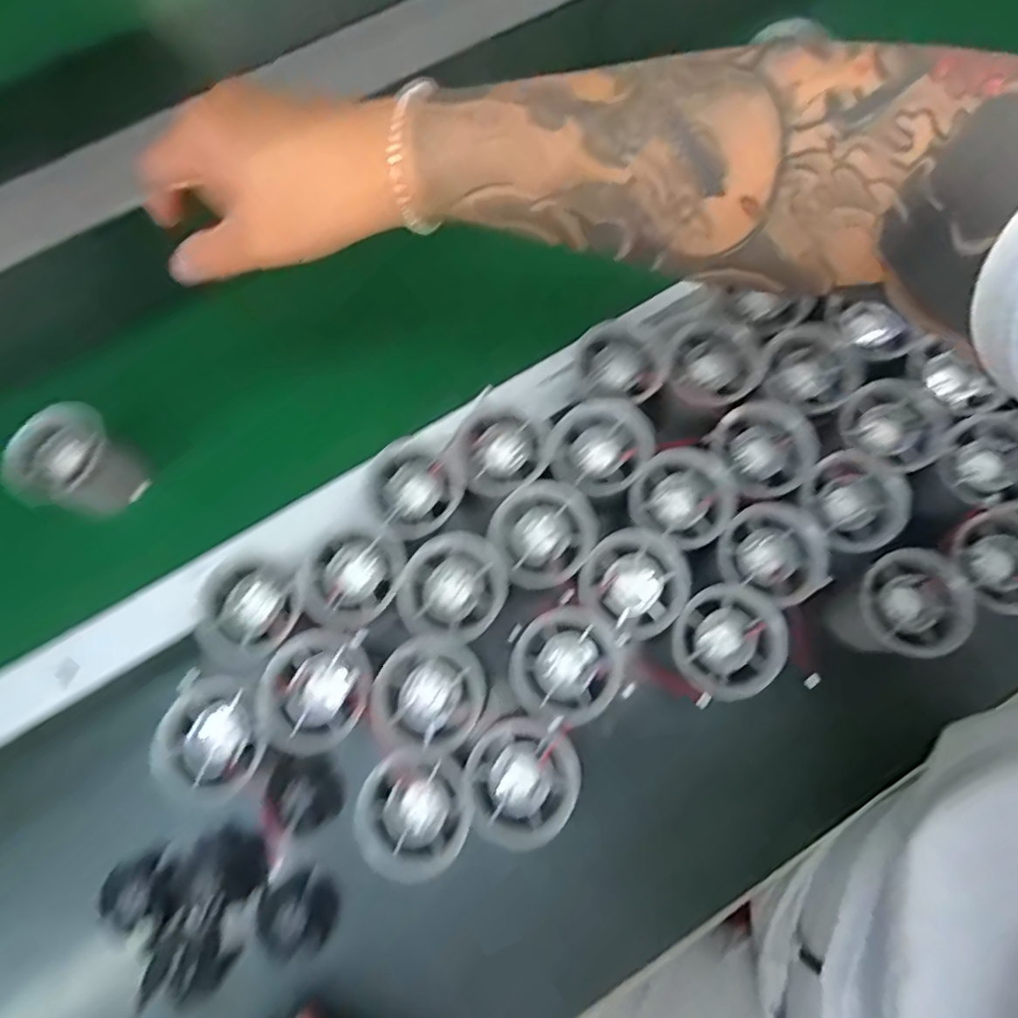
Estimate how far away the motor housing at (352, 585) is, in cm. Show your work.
Endpoints: (298, 578), (399, 578)
Actual size ≈ 5.8 cm
Size in pixels = 399 - 298 = 101 px
Focal length ≈ 590 px
Distance from the camera = focal length × actual size / size in pixels = 590 × 5.8 / 101 = 33.9 cm
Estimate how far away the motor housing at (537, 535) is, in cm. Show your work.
Endpoints: (487, 535), (599, 535)
Actual size ≈ 6.4 cm
Size in pixels = 599 - 487 = 112 px
Distance from the camera = focal length × actual size / size in pixels = 590 × 6.4 / 112 = 33.7 cm
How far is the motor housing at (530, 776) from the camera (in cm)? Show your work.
Endpoints: (523, 716), (523, 852)
Actual size ≈ 7.0 cm
Size in pixels = 852 - 716 = 136 px
Distance from the camera = focal length × actual size / size in pixels = 590 × 7.0 / 136 = 30.4 cm
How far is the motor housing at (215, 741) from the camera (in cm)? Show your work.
Endpoints: (213, 675), (212, 809)
Actual size ≈ 7.1 cm
Size in pixels = √((213 - 212)² + (809 - 675)²) = 134 px
Distance from the camera = focal length × actual size / size in pixels = 590 × 7.1 / 134 = 31.3 cm
